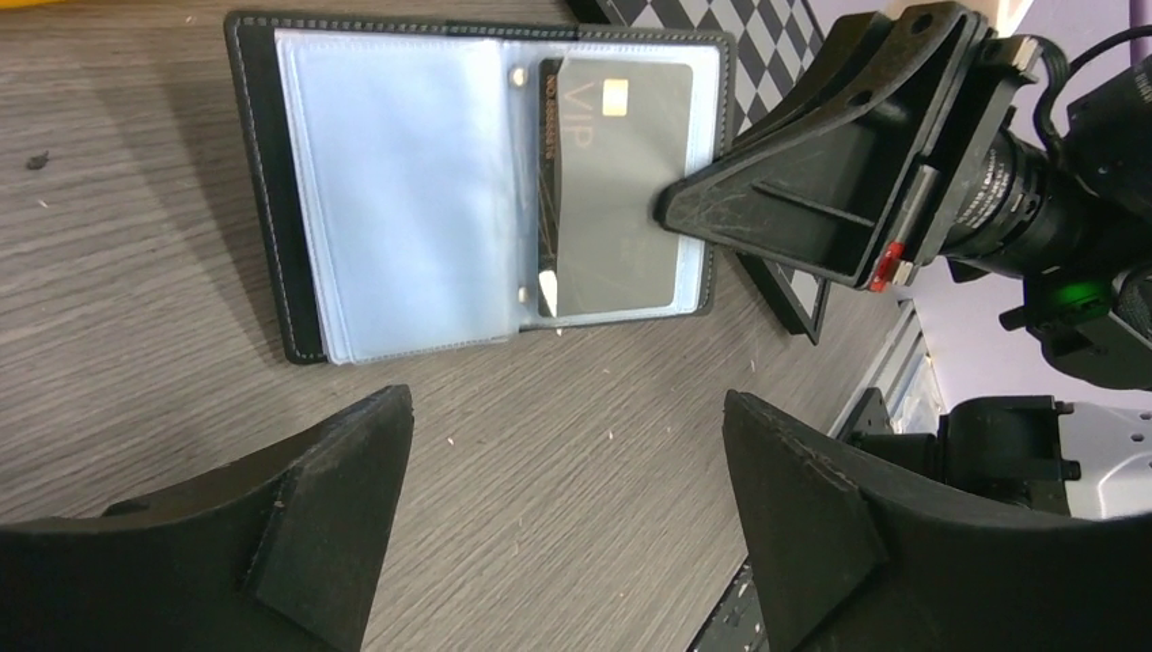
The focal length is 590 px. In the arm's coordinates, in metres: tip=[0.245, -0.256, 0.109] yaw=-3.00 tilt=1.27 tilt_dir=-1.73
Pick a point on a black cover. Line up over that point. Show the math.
Black cover: at (250, 26)
Where the gripper would land: (384, 429)
Gap right in the image ≈ -0.077 m
Gap up in the image ≈ 0.093 m
Image right, in the arm's axes = (cos(yaw), sin(yaw)) = (cos(-3.00), sin(-3.00)) = (-0.990, -0.141)
Image up, in the arm's axes = (-sin(yaw), cos(yaw)) = (0.141, -0.990)
Move = gap right × image right + gap up × image up = -0.077 × (-0.990, -0.141) + 0.093 × (0.141, -0.990) = (0.089, -0.081) m
Target = tip + move = (0.245, -0.256) + (0.089, -0.081) = (0.334, -0.337) m
Length of the move = √(0.089² + (-0.081)²) = 0.120 m
Already lined up (within 0.02 m)? 0.120 ≥ 0.02, so no
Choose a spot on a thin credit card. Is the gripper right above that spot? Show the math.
Thin credit card: at (613, 102)
Where the gripper would land: (384, 429)
Gap right in the image ≈ 0.017 m
Gap up in the image ≈ 0.096 m
Image right, in the arm's axes = (cos(yaw), sin(yaw)) = (cos(-3.00), sin(-3.00)) = (-0.990, -0.141)
Image up, in the arm's axes = (-sin(yaw), cos(yaw)) = (0.141, -0.990)
Move = gap right × image right + gap up × image up = 0.017 × (-0.990, -0.141) + 0.096 × (0.141, -0.990) = (-0.003, -0.097) m
Target = tip + move = (0.245, -0.256) + (-0.003, -0.097) = (0.242, -0.353) m
Length of the move = √((-0.003)² + (-0.097)²) = 0.097 m
Lined up (within 0.02 m)? 0.097 ≥ 0.02, so no
